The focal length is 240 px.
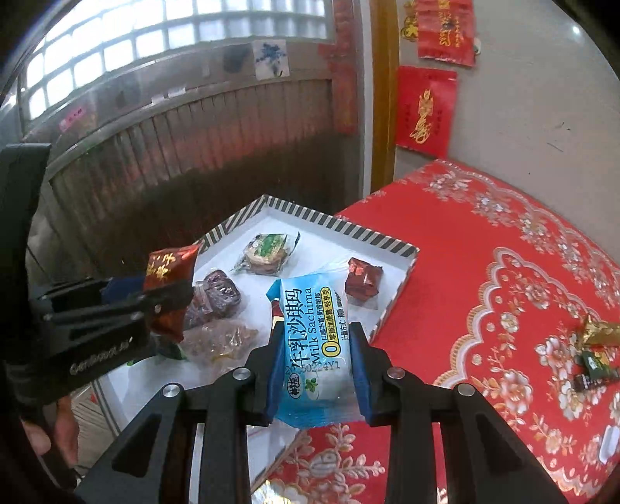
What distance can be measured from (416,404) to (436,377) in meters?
0.14

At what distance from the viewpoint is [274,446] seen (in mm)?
140

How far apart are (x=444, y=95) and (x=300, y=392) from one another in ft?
2.26

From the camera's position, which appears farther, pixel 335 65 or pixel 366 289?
pixel 335 65

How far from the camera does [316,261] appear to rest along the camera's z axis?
0.27 meters

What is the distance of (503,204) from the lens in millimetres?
363

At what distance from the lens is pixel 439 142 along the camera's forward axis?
51.4cm

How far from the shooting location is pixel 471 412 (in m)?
0.05

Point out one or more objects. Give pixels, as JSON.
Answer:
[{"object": "pale plastered wall", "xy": [543, 116]}]

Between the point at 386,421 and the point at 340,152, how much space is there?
0.64 meters

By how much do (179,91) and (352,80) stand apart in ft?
1.40

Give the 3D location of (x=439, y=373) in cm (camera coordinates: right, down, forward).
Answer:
(10.8, 9.4, 17.3)

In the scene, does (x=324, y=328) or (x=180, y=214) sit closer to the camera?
(x=324, y=328)

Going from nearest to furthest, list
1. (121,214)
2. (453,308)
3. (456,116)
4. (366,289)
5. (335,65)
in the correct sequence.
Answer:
(366,289)
(453,308)
(121,214)
(335,65)
(456,116)

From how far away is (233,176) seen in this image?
1.372 ft

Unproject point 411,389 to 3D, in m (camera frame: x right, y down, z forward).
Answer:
(0.032, 0.042, 0.068)

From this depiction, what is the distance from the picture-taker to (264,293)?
246 mm

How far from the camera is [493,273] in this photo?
0.804 feet
